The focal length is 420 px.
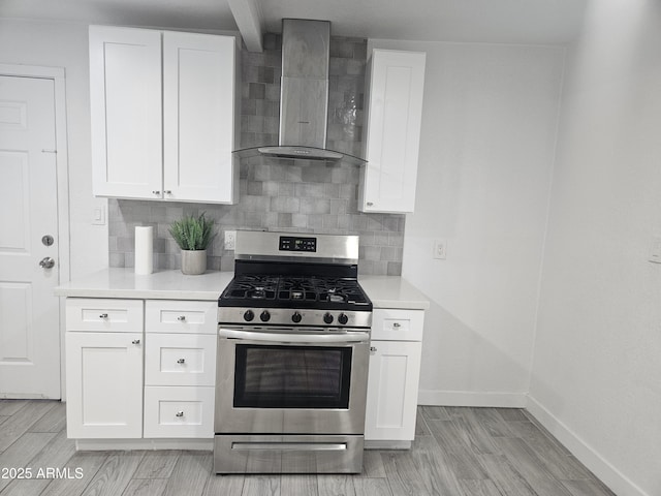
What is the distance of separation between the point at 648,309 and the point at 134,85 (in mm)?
2972

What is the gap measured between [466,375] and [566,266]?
40.9 inches

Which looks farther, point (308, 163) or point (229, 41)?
point (308, 163)

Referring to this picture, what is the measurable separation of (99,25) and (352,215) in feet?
6.47

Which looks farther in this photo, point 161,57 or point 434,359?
point 434,359

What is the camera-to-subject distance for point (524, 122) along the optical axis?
2896mm

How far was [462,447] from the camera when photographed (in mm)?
2543

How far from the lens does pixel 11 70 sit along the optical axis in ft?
8.66

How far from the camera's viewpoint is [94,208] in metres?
2.79

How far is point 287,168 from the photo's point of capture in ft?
9.32

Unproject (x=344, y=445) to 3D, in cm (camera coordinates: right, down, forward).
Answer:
(7, 105, 221)

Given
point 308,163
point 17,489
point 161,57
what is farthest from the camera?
point 308,163

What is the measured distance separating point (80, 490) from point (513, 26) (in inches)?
136

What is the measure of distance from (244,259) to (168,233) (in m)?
0.59

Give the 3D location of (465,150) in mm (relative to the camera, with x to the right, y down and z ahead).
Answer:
(938, -679, 2902)

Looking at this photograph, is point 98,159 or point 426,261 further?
point 426,261

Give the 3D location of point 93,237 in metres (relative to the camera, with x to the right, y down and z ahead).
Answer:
(-1.60, -0.07, 2.81)

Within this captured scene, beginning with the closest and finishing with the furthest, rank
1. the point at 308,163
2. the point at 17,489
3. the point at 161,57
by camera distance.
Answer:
the point at 17,489 → the point at 161,57 → the point at 308,163

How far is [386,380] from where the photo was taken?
236cm

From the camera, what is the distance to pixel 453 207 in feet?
9.64

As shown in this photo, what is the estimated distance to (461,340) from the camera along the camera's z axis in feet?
9.95

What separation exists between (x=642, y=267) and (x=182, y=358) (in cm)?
241

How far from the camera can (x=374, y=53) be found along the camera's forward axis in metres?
2.49
